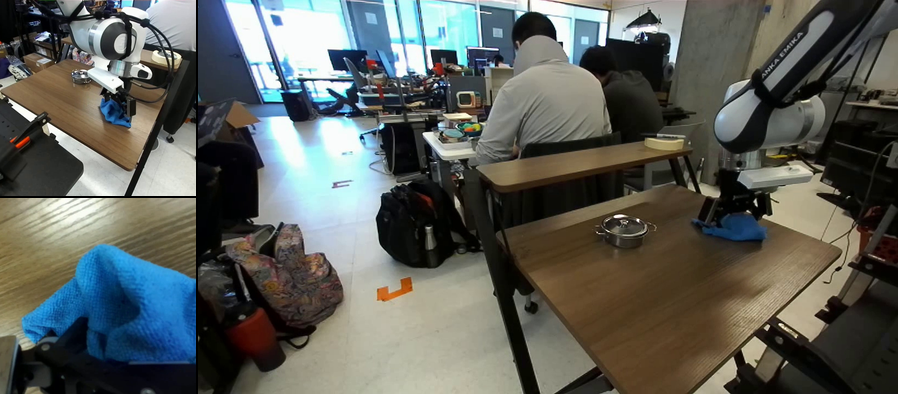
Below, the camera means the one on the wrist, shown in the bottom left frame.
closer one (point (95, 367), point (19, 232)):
point (95, 367)
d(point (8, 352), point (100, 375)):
1.8 inches
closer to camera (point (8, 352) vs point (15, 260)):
point (8, 352)
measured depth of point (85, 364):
3.4 inches
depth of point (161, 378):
3.3 inches
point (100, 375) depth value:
3.2 inches
